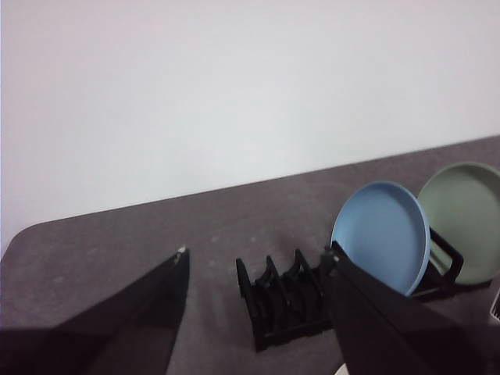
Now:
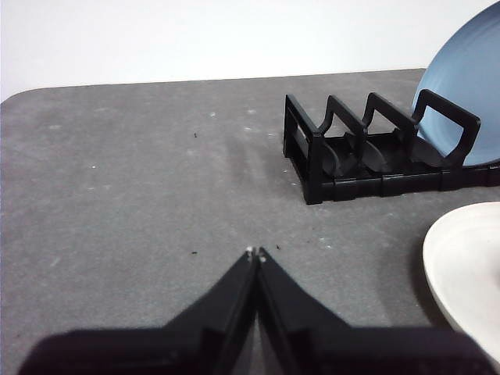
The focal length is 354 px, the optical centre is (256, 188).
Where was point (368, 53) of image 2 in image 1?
[306, 158]
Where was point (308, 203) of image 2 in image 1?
[257, 351]
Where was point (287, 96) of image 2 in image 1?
[237, 260]
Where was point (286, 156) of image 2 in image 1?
[241, 296]
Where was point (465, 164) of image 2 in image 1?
hidden
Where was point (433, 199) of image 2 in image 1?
hidden
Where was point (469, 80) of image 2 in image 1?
[366, 230]
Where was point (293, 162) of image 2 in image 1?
[246, 304]
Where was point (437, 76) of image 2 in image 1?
[344, 225]
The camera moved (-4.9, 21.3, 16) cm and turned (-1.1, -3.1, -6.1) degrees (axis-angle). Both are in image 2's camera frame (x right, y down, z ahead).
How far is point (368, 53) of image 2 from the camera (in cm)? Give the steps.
Same point in image 1: (306, 158)
Lens distortion: small
Corrected for the turn = (306, 158) rotated by (1.1, 3.1, 6.1) degrees = (329, 157)
Shift in y = 157 - 53 = 104 px
Pixels from centre = 157 - 188 = -31 px
Depth = (focal length * move down - pixels from centre * move ahead) / shift = (354 * 21.3 - (-31) * 16) / 104 = (7540.2 - (-496)) / 104 = 8036.2 / 104 = 77.3 cm
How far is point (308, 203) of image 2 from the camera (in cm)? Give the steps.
Same point in image 1: (257, 351)
Lens distortion: small
Corrected for the turn = (257, 351) rotated by (1.1, 3.1, 6.1) degrees = (259, 343)
Shift in y = 343 - 203 = 140 px
Pixels from centre = 343 - 188 = 155 px
Depth = (focal length * move down - pixels from centre * move ahead) / shift = (354 * 21.3 - 155 * 16) / 140 = (7540.2 - 2480) / 140 = 5060.2 / 140 = 36.1 cm
